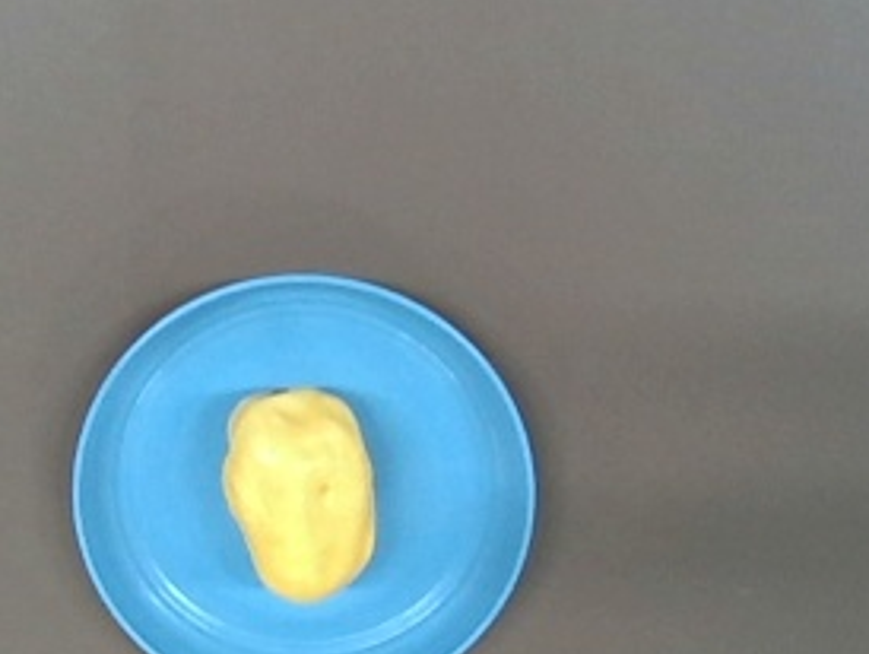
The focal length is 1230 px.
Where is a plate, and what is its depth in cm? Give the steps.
Location: (445, 433)
Edge pixels: (74, 493), (534, 493)
Apparent span = 534 - 74 = 460 px
True span ≈ 20.0 cm
Depth = focal length * true span / apparent span = 1230 * 20.0 / 460 = 53.5 cm
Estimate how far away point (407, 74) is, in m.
0.508
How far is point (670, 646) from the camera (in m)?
0.562
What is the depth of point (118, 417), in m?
0.532
